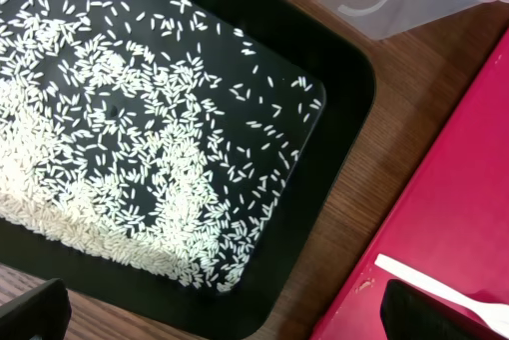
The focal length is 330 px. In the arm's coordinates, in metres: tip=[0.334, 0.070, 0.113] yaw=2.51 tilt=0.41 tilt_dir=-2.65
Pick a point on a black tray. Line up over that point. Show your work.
Black tray: at (224, 316)
Where the gripper would land: (192, 215)
Offset right in the picture ≈ 0.017 m
Offset up in the picture ≈ -0.063 m
Picture right, in the arm's axes = (cos(yaw), sin(yaw)) = (cos(2.51), sin(2.51)) = (-0.807, 0.590)
Picture up, in the arm's axes = (-sin(yaw), cos(yaw)) = (-0.590, -0.807)
Move = offset right × picture right + offset up × picture up = 0.017 × (-0.807, 0.590) + (-0.063) × (-0.590, -0.807) = (0.023, 0.061) m
Target = tip + move = (0.334, 0.070) + (0.023, 0.061) = (0.357, 0.131) m
Length of the move = √(0.023² + 0.061²) = 0.065 m
Lined up before moving (within 0.02 m)? 0.065 ≥ 0.02, so no
